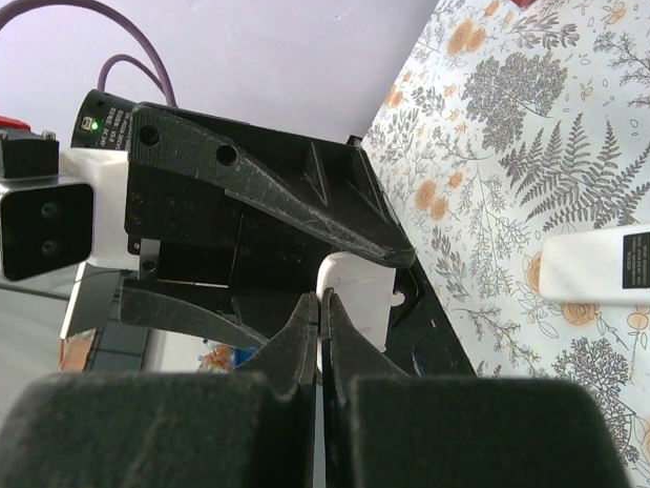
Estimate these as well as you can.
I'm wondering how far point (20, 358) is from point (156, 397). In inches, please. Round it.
107
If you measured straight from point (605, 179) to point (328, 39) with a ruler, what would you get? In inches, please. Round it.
19
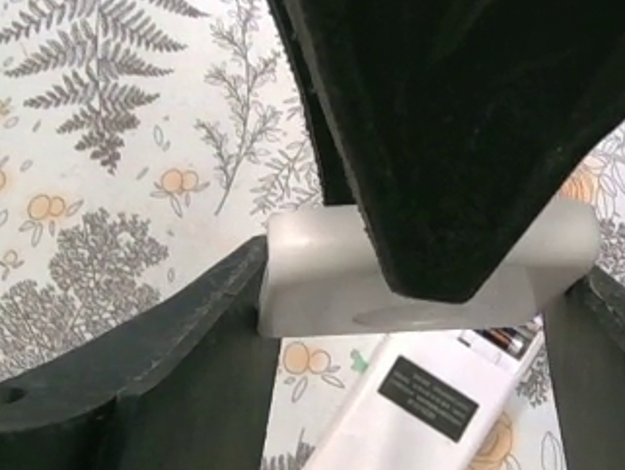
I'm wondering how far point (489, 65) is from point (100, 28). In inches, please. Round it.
13
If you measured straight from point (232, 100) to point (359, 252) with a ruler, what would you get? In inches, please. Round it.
10
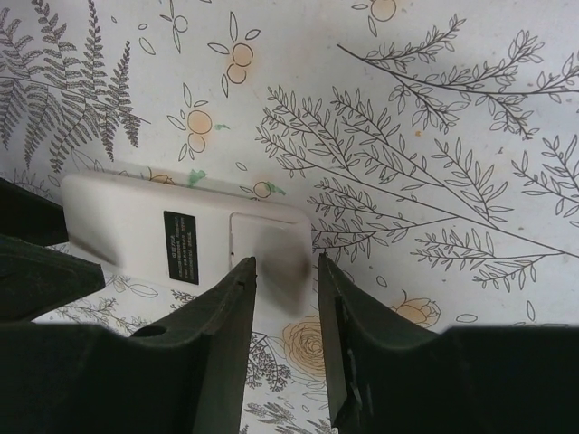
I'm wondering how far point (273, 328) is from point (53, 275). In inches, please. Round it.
4
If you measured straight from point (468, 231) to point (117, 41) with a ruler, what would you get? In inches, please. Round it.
7
